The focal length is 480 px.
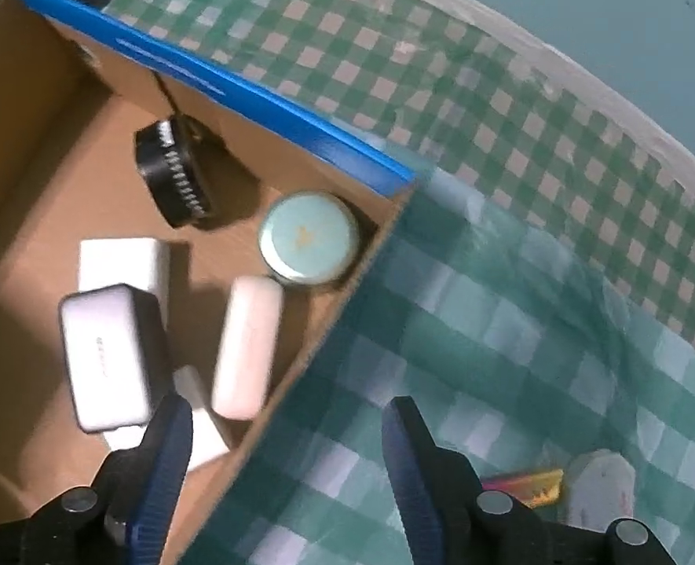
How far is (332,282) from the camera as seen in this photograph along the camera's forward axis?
0.214 metres

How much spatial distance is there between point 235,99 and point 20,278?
191 mm

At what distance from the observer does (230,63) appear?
2.132 ft

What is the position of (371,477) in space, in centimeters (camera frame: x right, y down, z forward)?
(1.6, 11.0, 26.0)

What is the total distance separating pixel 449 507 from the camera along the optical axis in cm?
7.9

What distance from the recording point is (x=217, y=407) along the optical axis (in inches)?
9.02

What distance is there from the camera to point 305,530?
0.829 feet

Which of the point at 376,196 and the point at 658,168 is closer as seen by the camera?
the point at 376,196

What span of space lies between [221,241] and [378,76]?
48.7 centimetres

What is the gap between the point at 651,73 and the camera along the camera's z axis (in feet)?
1.760

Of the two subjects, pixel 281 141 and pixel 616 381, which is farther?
pixel 616 381

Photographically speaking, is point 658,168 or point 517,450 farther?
point 658,168

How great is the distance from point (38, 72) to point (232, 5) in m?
0.533

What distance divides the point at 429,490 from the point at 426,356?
0.190m

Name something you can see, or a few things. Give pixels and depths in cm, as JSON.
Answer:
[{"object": "black round brush", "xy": [173, 169], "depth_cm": 21.5}, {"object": "white case", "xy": [246, 347], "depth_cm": 22.8}, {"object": "green tin", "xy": [309, 237], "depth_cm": 20.8}]

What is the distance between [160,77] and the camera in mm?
200

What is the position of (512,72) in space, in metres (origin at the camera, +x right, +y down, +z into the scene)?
(0.252, -0.308, 0.643)

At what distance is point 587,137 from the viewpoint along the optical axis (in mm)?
653
